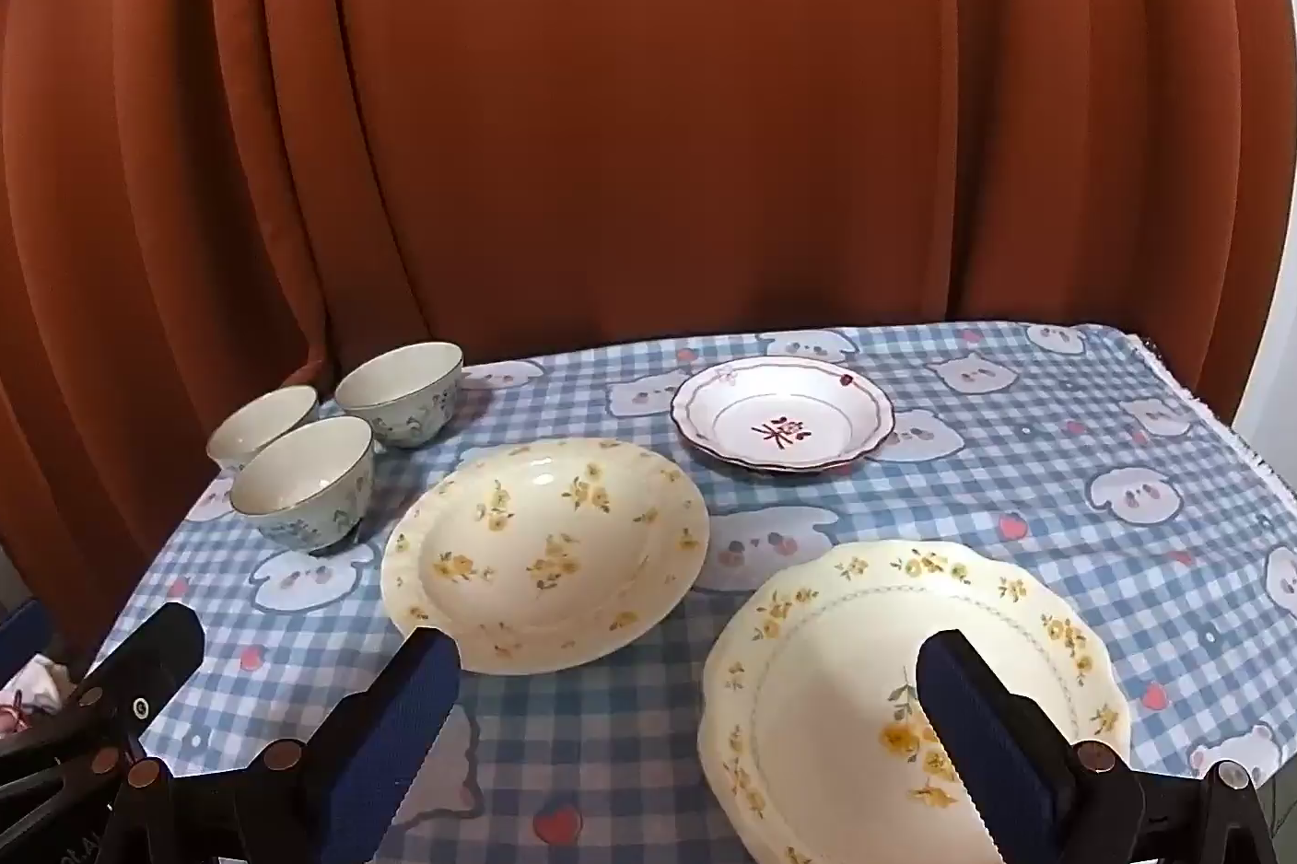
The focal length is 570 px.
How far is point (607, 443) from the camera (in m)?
0.409
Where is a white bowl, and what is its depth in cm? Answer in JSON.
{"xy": [421, 398], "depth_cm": 42.8}
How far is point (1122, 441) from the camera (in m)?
0.434
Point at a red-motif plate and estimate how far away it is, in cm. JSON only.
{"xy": [764, 411], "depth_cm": 48.4}
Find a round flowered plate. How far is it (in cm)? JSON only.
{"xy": [543, 556], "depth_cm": 35.7}
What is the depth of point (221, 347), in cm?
51.2
